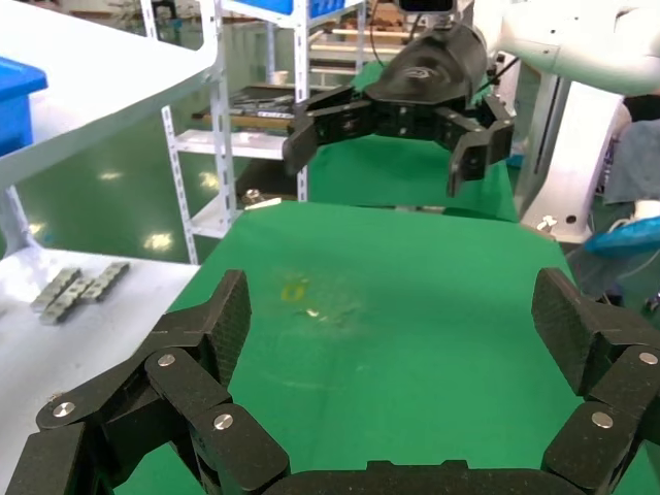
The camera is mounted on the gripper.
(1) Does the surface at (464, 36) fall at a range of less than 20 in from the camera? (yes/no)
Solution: Yes.
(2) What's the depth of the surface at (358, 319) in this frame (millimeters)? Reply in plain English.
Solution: Looking through the camera, the surface at (358, 319) is about 593 mm away.
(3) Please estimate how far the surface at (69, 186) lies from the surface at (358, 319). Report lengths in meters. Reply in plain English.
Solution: In the real scene, the surface at (69, 186) and the surface at (358, 319) are separated by 2.423 m, point to point.
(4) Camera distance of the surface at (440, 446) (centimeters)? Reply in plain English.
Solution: Along the camera's viewing axis, the surface at (440, 446) is 43.7 cm out.
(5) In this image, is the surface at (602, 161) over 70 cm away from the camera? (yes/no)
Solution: Yes.
